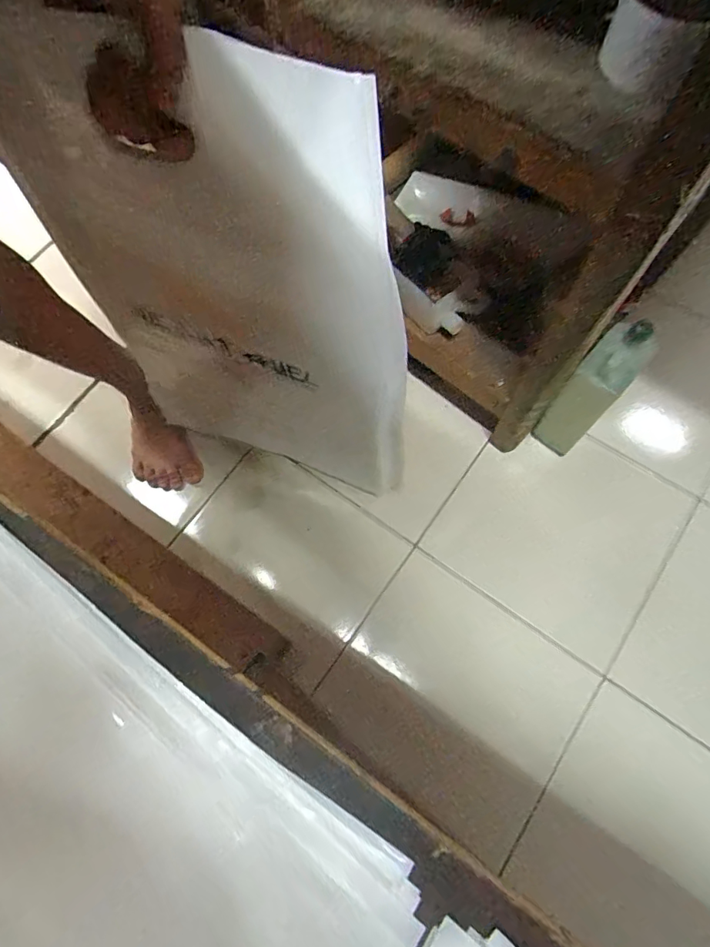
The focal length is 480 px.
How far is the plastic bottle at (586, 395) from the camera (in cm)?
64.4
